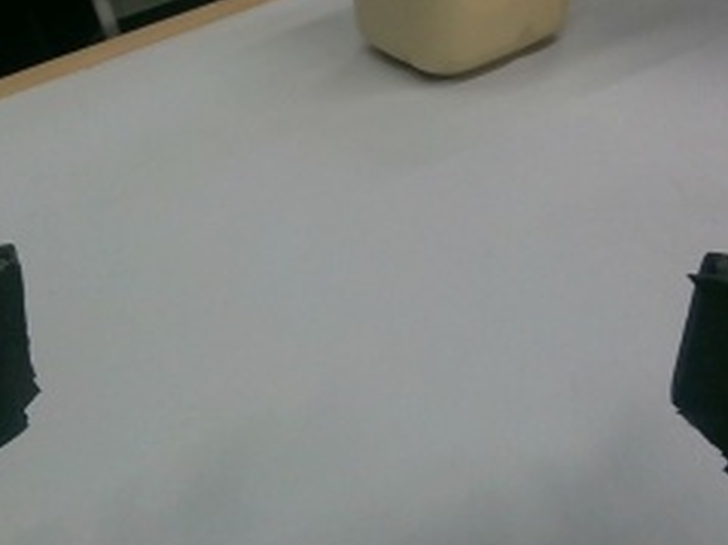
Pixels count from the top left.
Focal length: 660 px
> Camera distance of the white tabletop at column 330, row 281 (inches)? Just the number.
8.6
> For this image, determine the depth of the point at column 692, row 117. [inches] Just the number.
10.3
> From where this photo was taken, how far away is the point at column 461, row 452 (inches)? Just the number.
6.6
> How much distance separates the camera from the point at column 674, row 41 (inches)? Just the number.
12.2
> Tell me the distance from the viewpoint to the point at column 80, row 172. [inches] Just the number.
11.5
